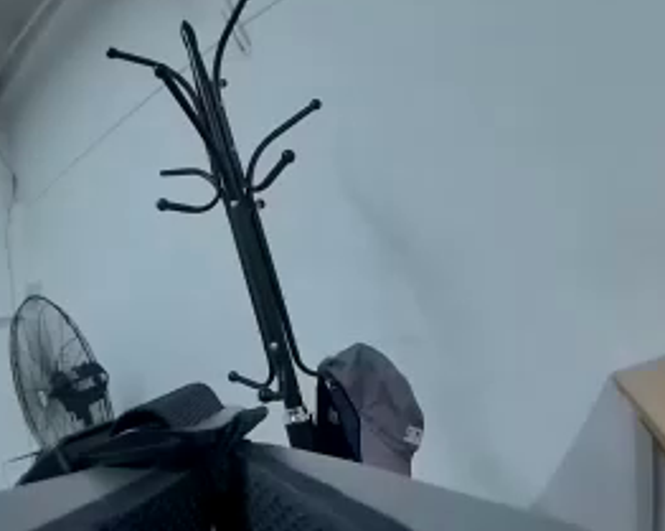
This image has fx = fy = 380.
which one is more distant pixel (567,308) or the grey cap located at (374,407)
1. pixel (567,308) 2. the grey cap located at (374,407)
1. pixel (567,308)
Can you see whether pixel (371,384) or pixel (87,417) is farther from the camera?
1. pixel (87,417) 2. pixel (371,384)
1. pixel (87,417)
What distance separates pixel (222,247) from the camera?
1. 137.1 centimeters 2. 269.0 centimeters 3. 528.0 centimeters 4. 1036.2 centimeters
1. 137.1 centimeters
